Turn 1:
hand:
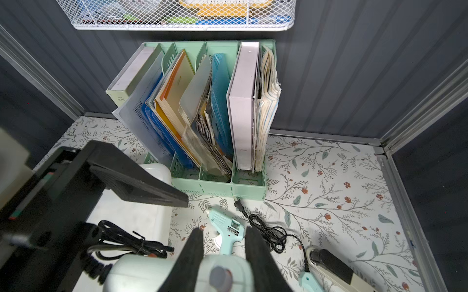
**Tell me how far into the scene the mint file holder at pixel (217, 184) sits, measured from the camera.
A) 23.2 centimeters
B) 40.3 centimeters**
B

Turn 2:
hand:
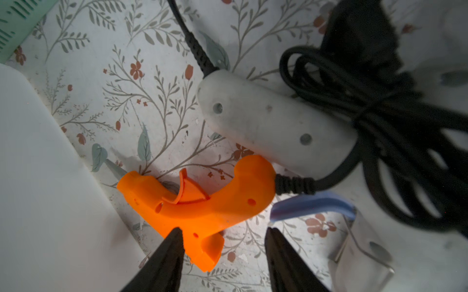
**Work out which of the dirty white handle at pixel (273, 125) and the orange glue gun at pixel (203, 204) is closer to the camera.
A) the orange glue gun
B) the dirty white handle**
B

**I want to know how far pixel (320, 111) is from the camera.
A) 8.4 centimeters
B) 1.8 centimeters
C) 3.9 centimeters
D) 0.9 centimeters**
A

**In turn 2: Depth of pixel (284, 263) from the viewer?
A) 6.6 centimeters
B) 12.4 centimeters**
A

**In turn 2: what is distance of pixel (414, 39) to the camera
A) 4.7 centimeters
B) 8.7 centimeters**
B

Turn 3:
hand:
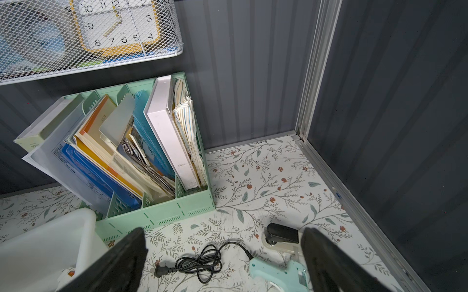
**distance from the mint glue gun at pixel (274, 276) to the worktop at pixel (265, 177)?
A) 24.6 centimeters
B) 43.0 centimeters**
A

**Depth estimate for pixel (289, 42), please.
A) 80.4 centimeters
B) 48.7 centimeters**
B

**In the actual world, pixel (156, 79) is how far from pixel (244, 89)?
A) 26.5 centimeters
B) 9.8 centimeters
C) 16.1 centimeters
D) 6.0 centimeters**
A

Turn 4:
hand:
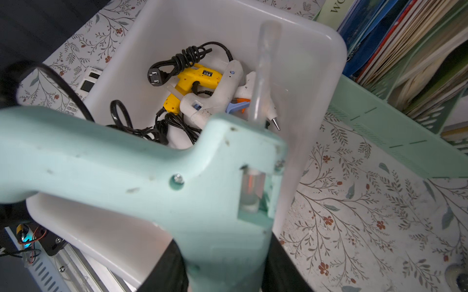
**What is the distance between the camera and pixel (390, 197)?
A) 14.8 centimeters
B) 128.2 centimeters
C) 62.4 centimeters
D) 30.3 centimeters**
D

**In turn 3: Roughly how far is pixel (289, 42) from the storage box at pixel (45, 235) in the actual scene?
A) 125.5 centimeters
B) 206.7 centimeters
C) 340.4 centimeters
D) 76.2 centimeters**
D

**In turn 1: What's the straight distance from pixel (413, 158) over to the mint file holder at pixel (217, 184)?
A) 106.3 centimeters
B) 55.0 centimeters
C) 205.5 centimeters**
B

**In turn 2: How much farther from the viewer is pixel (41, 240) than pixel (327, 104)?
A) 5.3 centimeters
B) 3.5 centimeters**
B

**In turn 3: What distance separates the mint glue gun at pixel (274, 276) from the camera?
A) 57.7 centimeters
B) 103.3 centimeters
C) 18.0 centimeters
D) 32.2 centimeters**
D

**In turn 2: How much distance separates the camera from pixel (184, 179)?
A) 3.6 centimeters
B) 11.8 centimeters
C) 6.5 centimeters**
B

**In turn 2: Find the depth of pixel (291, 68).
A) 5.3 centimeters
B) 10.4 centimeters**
B

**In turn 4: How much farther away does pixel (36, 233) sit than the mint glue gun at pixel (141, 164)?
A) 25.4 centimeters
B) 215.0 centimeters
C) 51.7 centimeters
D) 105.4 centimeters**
A

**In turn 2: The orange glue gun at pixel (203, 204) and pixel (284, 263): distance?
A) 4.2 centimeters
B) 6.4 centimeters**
B

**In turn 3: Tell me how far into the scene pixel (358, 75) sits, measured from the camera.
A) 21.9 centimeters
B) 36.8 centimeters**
B

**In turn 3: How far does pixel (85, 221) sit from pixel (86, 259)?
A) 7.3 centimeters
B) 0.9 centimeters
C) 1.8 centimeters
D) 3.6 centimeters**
A

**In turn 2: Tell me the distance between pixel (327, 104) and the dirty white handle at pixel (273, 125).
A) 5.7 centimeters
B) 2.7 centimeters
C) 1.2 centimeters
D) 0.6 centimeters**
B

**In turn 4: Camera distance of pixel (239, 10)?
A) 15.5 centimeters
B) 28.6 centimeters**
B

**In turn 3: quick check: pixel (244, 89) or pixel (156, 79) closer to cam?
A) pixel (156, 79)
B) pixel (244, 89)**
A

